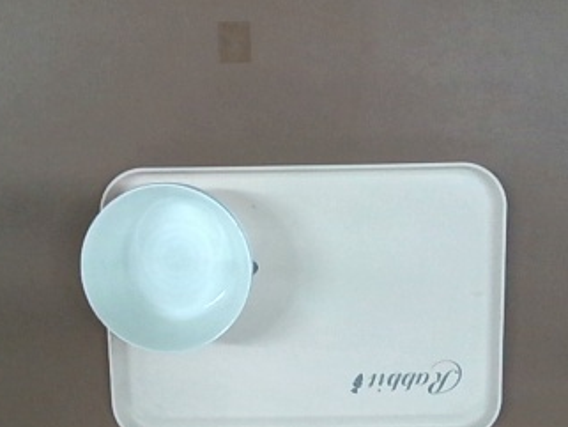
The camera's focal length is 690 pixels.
Input: Depth estimate for the spot at pixel (x=540, y=259), please. Answer in metres.
Output: 0.528 m
Input: Depth estimate for the spot at pixel (x=94, y=119), please. Answer in metres.
Output: 0.525 m
Input: Depth estimate for the spot at pixel (x=402, y=71), please. Answer in metres.
Output: 0.512 m
Input: Depth estimate for the spot at pixel (x=227, y=155), please. Answer in metres.
Output: 0.525 m
